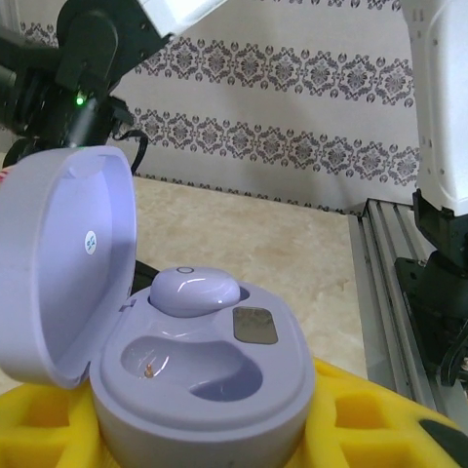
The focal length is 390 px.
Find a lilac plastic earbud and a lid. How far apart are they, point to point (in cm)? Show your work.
Lilac plastic earbud: at (184, 292), depth ≈ 8.4 cm
Lid: at (57, 258), depth ≈ 7.3 cm
Difference in the image plane ≈ 2.5 cm
Depth difference = 8.4 - 7.3 = 1.1 cm
Straight-line distance = √(difference in the image plane² + depth difference²) = √(2.5² + 1.1²) = 2.7 cm
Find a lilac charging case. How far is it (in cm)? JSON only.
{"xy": [209, 390], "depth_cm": 6.8}
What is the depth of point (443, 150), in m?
0.319
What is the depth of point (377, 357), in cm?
37.8
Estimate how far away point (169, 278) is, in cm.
8.6
